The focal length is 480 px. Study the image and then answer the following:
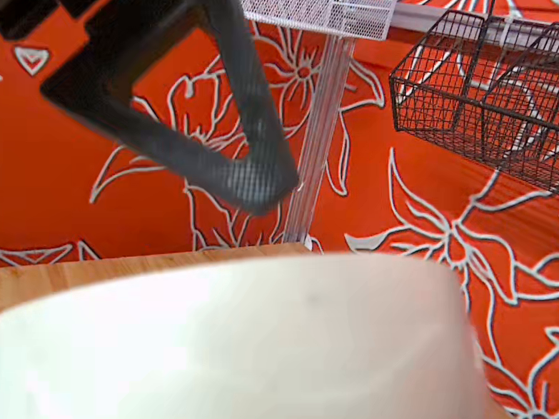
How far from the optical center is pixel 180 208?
0.818 metres

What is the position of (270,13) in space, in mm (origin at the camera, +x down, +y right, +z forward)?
(-225, -15, 628)

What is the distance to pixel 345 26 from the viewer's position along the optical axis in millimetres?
687

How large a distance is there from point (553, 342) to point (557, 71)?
11.44 inches

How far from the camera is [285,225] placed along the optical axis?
0.966 m

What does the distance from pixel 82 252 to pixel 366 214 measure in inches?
18.76

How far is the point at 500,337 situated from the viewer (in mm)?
639

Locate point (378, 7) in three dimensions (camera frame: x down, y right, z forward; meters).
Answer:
(-0.252, 0.130, 0.696)

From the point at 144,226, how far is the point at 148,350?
2.522ft

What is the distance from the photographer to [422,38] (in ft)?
2.373

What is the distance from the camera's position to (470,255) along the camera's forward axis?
67.9 centimetres

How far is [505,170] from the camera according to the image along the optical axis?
0.617m

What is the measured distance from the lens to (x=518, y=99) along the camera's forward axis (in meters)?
0.619

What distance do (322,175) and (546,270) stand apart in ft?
1.407

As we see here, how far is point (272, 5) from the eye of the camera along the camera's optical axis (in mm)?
624

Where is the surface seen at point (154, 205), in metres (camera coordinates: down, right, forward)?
(-0.005, -0.211, 0.787)
